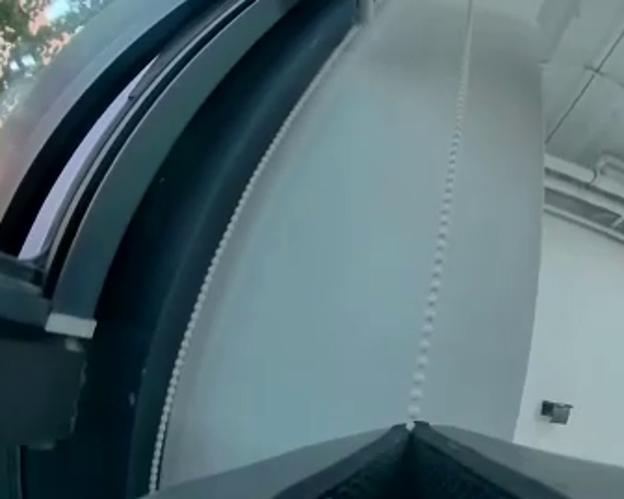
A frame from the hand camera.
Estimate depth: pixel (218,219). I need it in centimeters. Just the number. 20.3
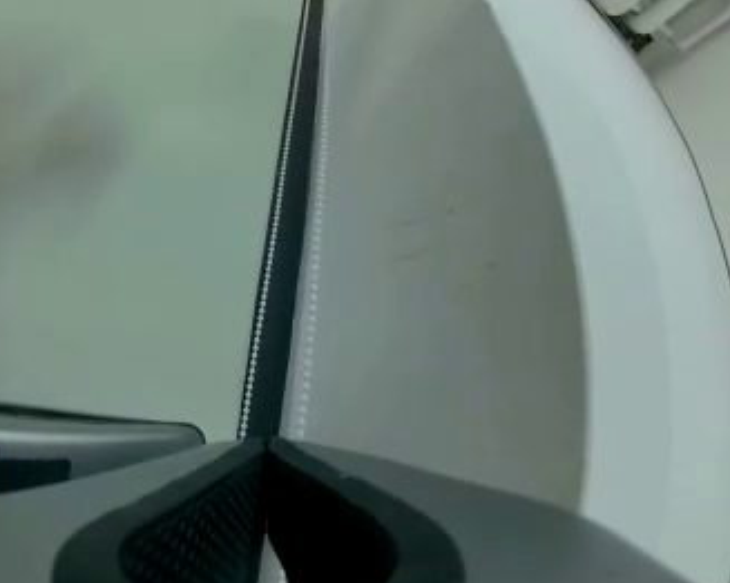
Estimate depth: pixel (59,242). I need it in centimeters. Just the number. 17.3
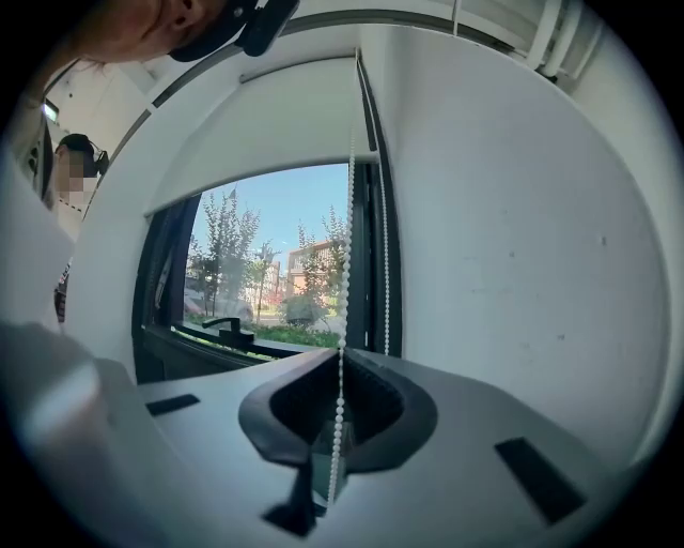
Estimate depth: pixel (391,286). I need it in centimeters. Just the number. 22.4
